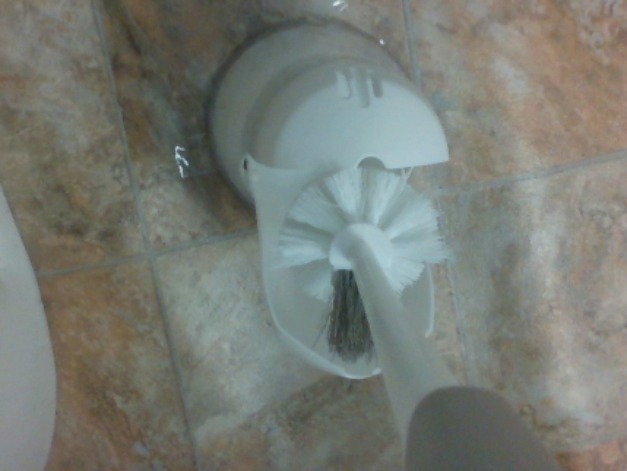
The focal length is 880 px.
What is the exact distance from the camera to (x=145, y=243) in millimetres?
580

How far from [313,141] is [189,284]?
217 mm

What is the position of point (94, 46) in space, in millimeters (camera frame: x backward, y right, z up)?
(-549, -138, 120)

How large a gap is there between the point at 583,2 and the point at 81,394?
41.8cm

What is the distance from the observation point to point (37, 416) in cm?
57.1

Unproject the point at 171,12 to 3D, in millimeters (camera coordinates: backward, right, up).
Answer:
(-549, -89, 141)

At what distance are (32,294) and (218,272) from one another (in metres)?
0.121

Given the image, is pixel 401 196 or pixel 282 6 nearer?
pixel 401 196

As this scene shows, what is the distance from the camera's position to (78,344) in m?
0.590

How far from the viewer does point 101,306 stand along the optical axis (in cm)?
58.6

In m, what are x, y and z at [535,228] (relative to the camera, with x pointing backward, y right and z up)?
(-0.606, 0.148, 0.005)

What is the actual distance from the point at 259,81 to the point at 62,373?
24.4cm

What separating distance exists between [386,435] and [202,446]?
12.7 cm

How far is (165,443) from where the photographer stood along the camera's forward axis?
0.612 meters

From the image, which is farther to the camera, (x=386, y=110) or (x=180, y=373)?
(x=180, y=373)

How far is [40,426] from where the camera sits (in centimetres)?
57.9

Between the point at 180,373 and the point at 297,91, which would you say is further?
the point at 180,373

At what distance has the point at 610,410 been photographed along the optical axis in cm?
64.3

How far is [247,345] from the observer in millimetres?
603

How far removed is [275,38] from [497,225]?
196 mm

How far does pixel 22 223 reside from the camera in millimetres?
568
